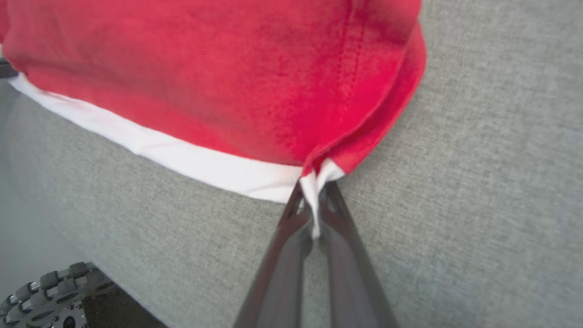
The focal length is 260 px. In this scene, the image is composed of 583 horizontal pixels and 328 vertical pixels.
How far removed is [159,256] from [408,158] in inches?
4.65

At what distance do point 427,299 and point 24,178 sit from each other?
23.9 cm

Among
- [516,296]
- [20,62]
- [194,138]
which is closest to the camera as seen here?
[516,296]

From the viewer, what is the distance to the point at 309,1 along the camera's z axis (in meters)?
0.068

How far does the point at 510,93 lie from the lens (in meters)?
0.083

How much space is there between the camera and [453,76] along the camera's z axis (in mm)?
90

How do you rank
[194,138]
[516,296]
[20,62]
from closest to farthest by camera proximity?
[516,296], [194,138], [20,62]

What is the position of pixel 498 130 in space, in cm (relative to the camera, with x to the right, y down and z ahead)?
(7.0, -1.1, 8.2)

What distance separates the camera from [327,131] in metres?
0.089

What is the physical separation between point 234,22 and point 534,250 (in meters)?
0.116

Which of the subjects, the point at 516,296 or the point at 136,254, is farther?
the point at 136,254

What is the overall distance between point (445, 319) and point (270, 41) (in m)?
0.104

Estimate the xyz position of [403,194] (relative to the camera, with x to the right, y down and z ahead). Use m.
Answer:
(0.040, 0.011, 0.089)

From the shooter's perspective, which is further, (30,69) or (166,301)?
(30,69)

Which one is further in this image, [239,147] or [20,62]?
[20,62]

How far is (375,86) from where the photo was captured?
7.8 centimetres

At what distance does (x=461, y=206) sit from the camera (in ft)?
0.271

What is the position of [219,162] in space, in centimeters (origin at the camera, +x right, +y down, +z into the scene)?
(-3.1, 0.0, 11.3)

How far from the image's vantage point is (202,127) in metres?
0.113

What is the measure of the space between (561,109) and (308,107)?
0.085 m

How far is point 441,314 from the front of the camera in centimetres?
8.1

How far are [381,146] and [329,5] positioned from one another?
0.164 ft

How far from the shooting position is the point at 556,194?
0.245 feet
